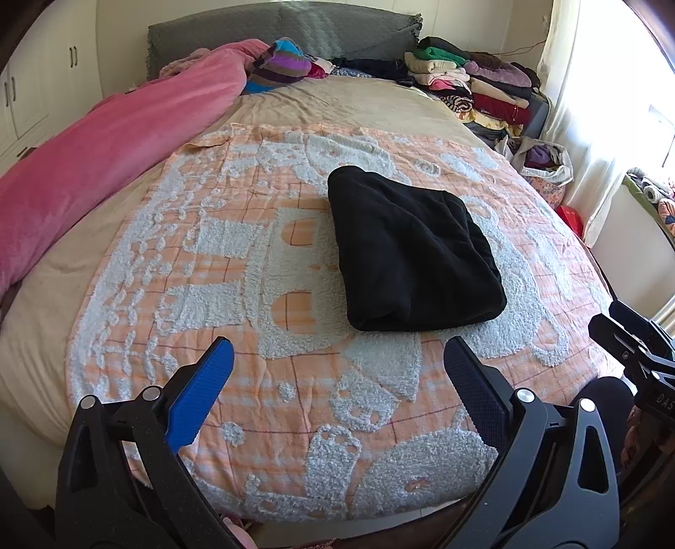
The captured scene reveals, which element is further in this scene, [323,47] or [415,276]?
[323,47]

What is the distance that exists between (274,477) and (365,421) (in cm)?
10.0

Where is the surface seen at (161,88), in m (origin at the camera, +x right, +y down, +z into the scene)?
(-0.497, -0.514, 0.474)

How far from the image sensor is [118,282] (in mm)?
266

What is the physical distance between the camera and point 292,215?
1.233 feet

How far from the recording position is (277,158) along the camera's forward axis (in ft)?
1.606

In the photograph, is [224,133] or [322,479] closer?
[322,479]

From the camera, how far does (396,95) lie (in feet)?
3.587

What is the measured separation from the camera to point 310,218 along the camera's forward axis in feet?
1.229

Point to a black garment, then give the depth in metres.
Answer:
[411, 249], 0.271 metres

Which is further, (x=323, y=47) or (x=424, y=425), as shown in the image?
(x=323, y=47)

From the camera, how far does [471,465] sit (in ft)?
0.591

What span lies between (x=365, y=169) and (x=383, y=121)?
390 mm

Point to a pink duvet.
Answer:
[106, 139]

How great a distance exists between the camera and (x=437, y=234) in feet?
0.965

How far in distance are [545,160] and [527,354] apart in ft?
5.039

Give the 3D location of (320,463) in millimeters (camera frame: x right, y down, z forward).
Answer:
(-14, 171, 181)

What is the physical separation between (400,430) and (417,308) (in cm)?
12.1

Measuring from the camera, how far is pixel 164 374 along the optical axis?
0.663 feet
